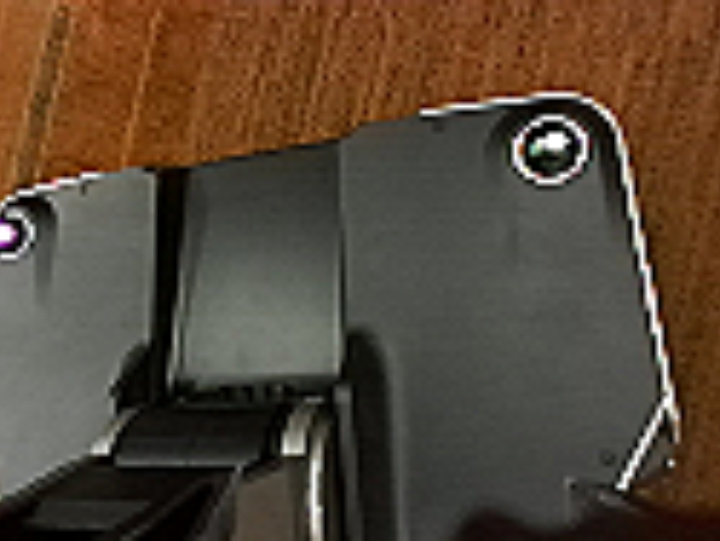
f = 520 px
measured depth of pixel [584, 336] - 397 mm
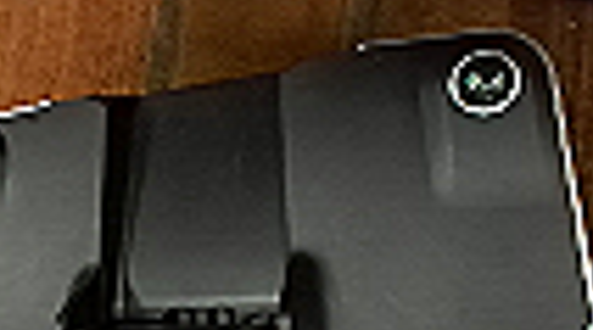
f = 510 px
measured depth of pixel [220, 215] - 490 mm
